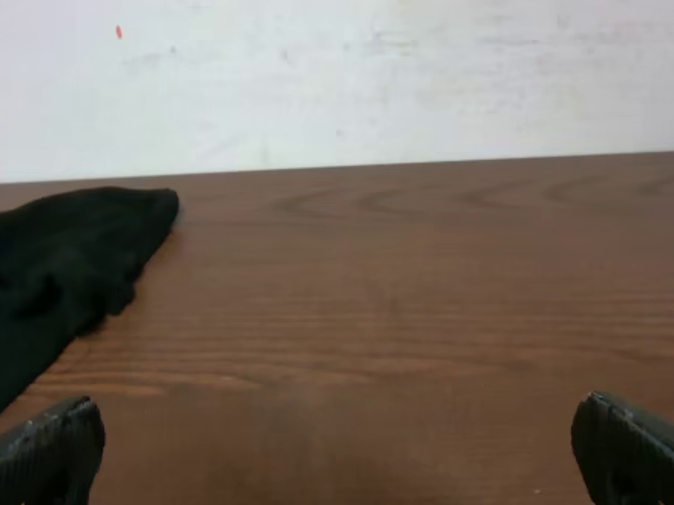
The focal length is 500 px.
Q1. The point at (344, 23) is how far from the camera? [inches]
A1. 21.1 in

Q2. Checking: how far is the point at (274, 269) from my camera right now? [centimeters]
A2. 43.8 cm

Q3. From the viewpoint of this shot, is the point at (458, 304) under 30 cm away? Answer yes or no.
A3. no

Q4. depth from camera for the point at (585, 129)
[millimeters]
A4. 614 mm

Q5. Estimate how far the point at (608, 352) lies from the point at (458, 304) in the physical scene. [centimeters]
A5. 10.8 cm

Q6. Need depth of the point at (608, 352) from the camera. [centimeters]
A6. 34.1 cm

